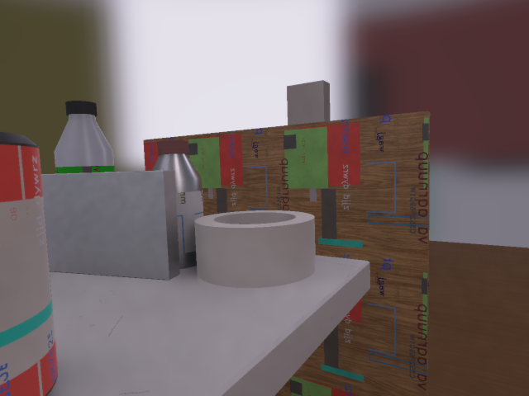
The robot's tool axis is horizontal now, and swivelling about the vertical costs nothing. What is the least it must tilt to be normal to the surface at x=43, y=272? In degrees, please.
0
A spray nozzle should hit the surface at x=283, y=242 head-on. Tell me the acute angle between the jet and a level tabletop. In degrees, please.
0
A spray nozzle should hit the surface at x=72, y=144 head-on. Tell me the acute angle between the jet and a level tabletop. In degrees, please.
25
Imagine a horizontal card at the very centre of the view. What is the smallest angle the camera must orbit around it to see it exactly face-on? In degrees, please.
85
